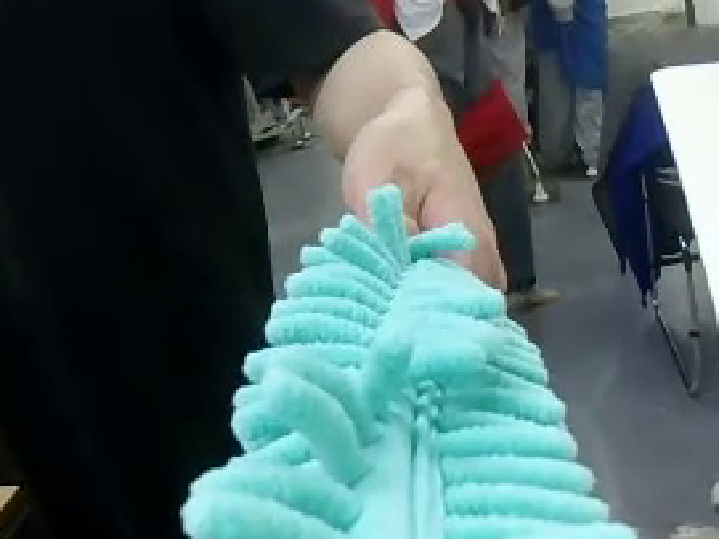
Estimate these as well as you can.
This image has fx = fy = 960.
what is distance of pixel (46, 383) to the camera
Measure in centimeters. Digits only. 64.1
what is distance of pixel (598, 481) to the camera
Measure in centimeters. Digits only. 190.2
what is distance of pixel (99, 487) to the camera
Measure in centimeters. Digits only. 67.5
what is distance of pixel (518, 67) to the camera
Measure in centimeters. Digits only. 331.9
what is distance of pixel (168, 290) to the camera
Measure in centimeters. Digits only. 64.6
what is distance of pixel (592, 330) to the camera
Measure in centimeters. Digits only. 248.7
